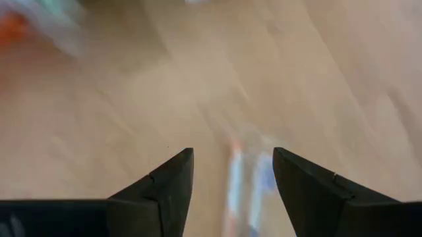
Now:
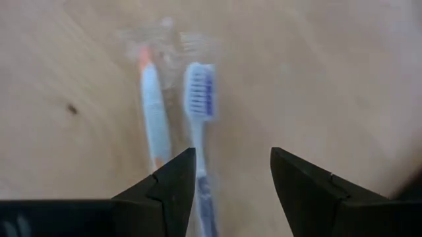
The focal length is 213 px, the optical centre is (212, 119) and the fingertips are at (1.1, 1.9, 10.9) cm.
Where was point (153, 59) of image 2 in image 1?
[242, 147]
